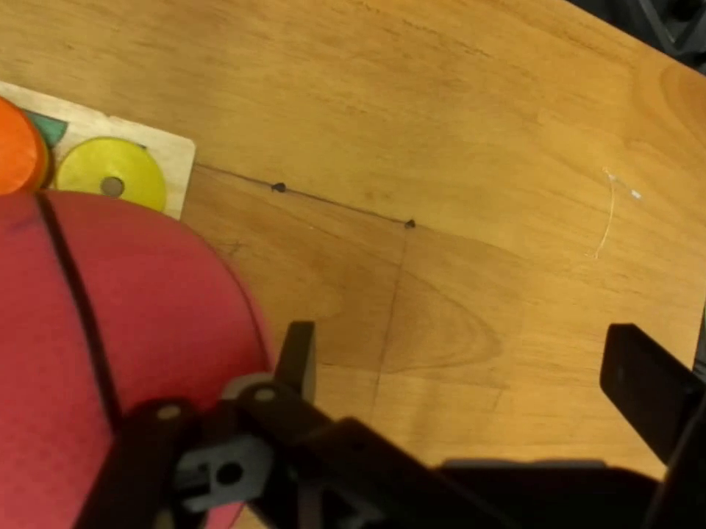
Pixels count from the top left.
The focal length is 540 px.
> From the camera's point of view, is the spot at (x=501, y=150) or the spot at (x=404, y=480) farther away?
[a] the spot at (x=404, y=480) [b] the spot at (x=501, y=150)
[b]
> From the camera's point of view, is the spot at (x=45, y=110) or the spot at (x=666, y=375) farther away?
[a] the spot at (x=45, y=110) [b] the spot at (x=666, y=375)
[a]
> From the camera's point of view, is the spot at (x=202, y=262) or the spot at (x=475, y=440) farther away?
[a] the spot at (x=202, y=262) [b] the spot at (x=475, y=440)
[b]
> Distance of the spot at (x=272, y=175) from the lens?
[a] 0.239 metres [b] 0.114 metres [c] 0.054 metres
[a]
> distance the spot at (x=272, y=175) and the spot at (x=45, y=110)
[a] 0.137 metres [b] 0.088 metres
[b]
